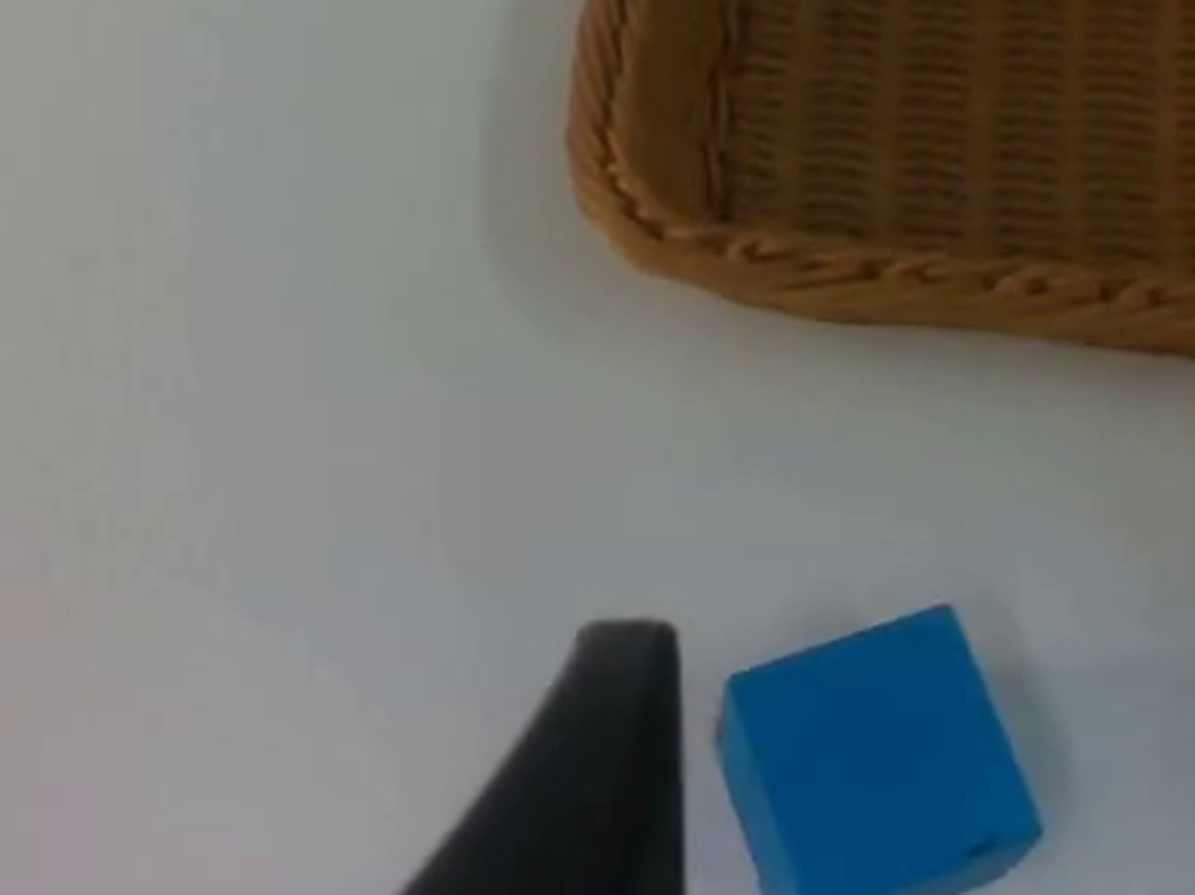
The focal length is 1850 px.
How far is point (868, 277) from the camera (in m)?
0.402
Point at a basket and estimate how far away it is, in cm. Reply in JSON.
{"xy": [629, 50], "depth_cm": 42.2}
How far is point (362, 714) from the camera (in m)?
0.411
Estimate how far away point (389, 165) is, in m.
0.477
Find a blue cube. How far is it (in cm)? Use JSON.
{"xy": [871, 766], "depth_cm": 36.4}
